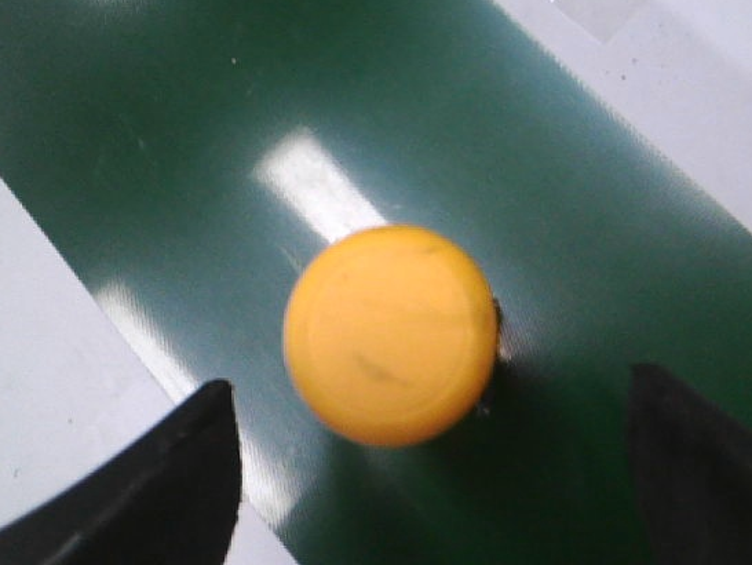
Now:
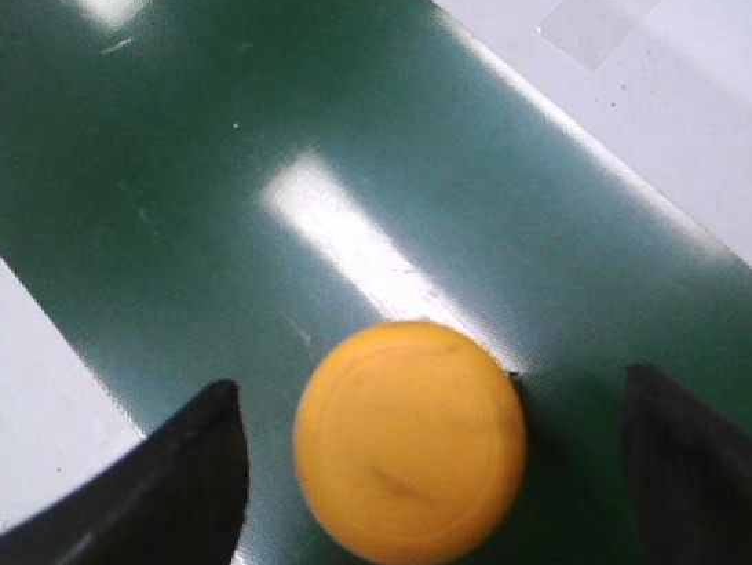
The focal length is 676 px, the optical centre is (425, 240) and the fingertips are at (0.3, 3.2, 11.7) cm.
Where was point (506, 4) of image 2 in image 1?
out of view
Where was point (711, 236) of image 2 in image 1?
[712, 202]
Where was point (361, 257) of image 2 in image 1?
[353, 191]
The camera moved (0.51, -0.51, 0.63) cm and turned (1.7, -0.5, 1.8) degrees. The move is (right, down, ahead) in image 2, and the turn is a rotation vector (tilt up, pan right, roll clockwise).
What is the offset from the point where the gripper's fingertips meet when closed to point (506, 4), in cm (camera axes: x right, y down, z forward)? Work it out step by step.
Same point in image 1: out of view, so can't triangulate
Depth by eye ≈ 28.6 cm
Right of the camera = (x − centre x) × depth / focal length = (506 − 425) × 28.6 / 676 = 3.4 cm
Down from the camera = (y − centre y) × depth / focal length = (4 − 240) × 28.6 / 676 = -10.0 cm
Offset = (right, down, depth) − fingertips = (3.4, -10.0, 28.6) − (0.3, 3.2, 11.7) = (3.1, -13.2, 16.9) cm
Between the fingers? no
